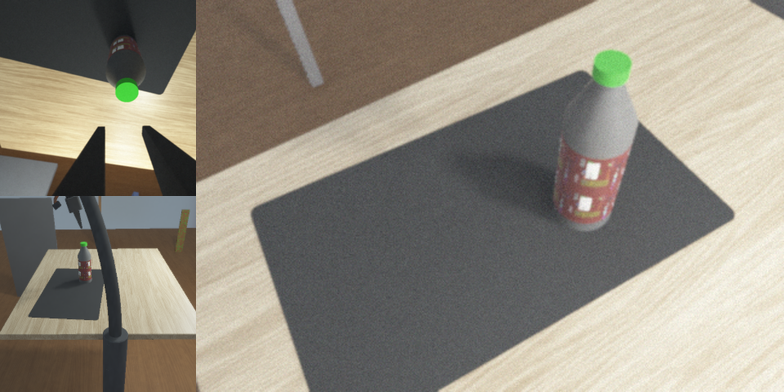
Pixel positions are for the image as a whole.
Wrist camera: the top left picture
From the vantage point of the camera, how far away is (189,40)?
1.062 feet

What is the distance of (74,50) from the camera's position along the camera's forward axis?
0.374 m

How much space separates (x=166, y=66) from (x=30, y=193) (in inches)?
92.59

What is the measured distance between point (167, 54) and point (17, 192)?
2.439 meters

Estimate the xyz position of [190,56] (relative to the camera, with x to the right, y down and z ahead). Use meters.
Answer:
(0.223, -0.102, 0.344)

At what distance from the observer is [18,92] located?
0.471m

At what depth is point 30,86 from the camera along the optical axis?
452mm

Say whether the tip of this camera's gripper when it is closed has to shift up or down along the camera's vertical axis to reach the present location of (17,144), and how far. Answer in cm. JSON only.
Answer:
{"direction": "down", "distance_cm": 16.0}

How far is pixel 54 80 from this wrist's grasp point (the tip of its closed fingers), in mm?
349

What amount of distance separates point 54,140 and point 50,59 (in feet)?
1.064

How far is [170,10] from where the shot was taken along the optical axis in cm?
29.9

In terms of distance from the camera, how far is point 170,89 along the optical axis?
39.8 centimetres

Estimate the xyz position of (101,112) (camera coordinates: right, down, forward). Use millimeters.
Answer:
(10, 48, 476)

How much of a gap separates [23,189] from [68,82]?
87.79 inches

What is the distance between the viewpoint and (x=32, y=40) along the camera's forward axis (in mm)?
374

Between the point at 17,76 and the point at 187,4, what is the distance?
45.7 centimetres

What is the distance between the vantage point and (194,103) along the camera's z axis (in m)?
0.414

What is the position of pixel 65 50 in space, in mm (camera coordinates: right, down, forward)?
(-79, -119, 377)

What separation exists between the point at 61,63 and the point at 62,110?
16.4cm

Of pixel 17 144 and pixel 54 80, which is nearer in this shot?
pixel 54 80

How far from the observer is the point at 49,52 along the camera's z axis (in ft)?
1.264
